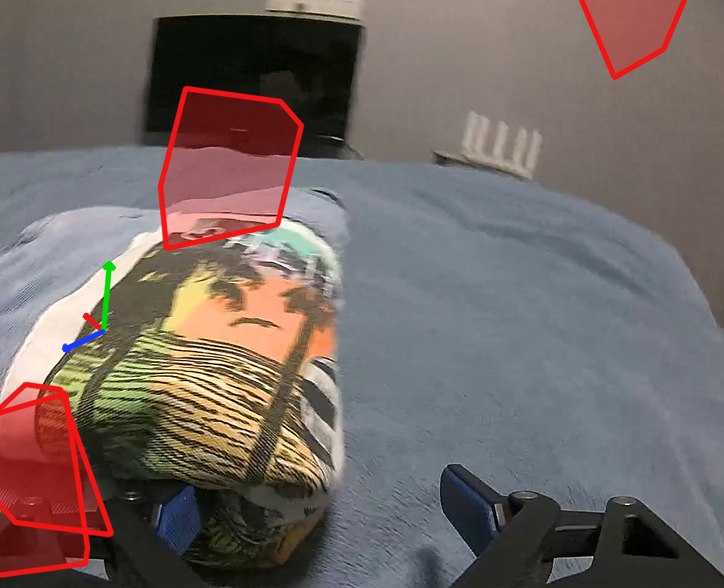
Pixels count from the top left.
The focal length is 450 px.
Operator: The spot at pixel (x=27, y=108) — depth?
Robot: about 1.55 m
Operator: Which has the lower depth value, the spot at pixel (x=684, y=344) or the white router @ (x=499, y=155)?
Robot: the spot at pixel (x=684, y=344)
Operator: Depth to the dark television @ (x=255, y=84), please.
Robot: about 1.47 m
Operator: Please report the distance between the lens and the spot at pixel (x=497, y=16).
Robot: about 1.49 m
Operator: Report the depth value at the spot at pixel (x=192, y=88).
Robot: about 1.46 m
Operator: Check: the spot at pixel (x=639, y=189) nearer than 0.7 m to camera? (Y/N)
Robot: N
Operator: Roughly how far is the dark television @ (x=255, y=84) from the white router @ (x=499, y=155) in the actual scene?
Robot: about 0.93 m
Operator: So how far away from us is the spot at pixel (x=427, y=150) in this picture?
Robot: about 1.68 m
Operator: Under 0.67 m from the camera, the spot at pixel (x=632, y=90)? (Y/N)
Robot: N
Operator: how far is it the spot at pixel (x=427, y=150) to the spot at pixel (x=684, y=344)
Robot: about 1.36 m
